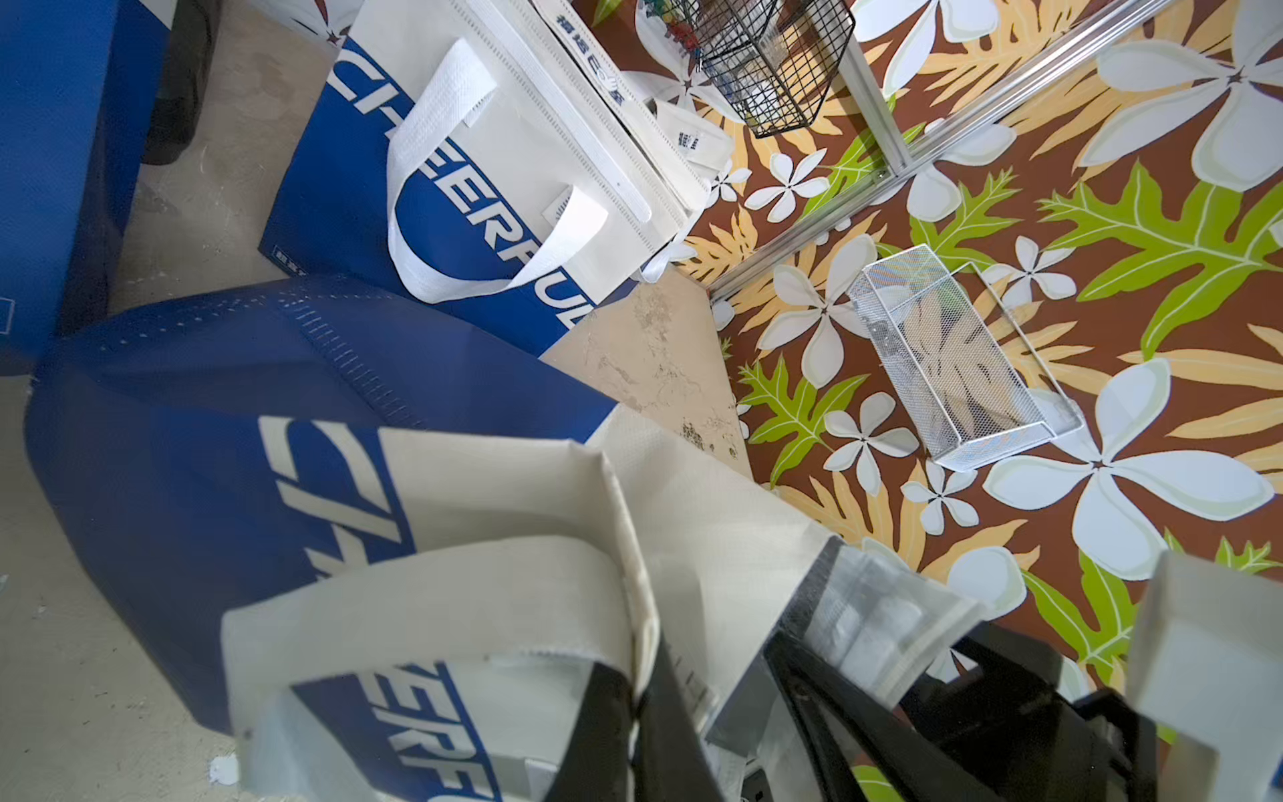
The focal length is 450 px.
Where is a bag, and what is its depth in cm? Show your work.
Location: (496, 202)
Opposite edges: (318, 99), (691, 225)
Size in the image = sqrt((691 - 318)^2 + (225 - 99)^2) = 394 px
Physical size: about 22.9 cm
Depth = focal length * physical size / size in the image = 450 * 22.9 / 394 = 26.2 cm
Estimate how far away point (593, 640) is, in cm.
8.1
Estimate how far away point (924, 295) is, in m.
0.708
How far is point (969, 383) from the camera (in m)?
0.642
